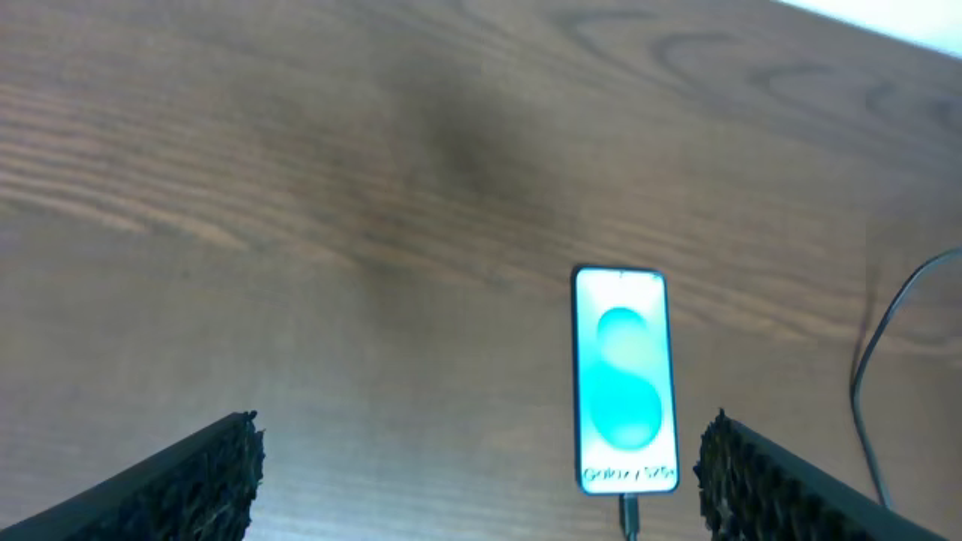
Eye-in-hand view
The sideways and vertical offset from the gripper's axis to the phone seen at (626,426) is 10.0cm right and 17.7cm down.
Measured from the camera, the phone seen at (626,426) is 34.3cm away.
